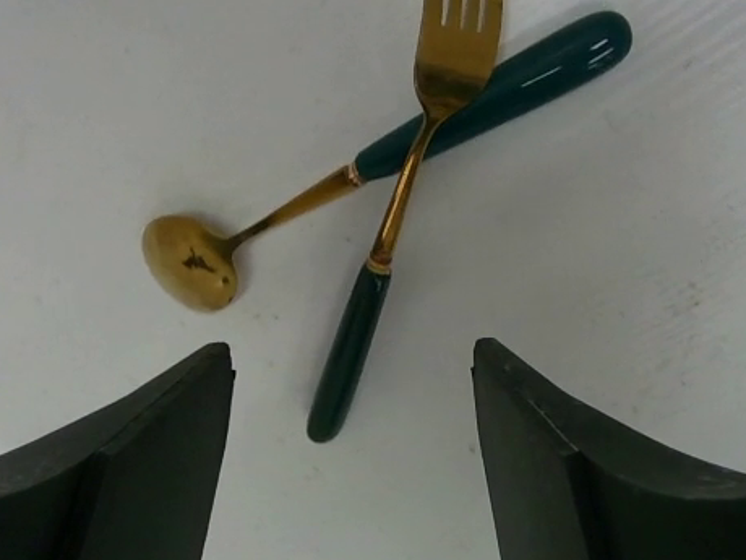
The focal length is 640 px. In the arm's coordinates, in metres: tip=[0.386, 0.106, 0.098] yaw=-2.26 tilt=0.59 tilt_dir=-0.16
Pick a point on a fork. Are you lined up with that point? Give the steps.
Fork: at (456, 54)
Spot straight below the gripper: (426, 255)
Gap right in the picture ≈ 0.011 m
Gap up in the picture ≈ 0.064 m
Picture right, in the arm's axes = (cos(yaw), sin(yaw)) = (cos(-2.26), sin(-2.26)) = (-0.636, -0.772)
Picture up, in the arm's axes = (-sin(yaw), cos(yaw)) = (0.772, -0.636)
Move = gap right * picture right + gap up * picture up = 0.011 * (-0.636, -0.772) + 0.064 * (0.772, -0.636) = (0.042, -0.049) m
Target = tip + move = (0.386, 0.106) + (0.042, -0.049) = (0.428, 0.057) m
Length of the move = sqrt(0.042^2 + (-0.049)^2) = 0.065 m
Lined up (within 0.02 m)? 0.065 >= 0.02, so no
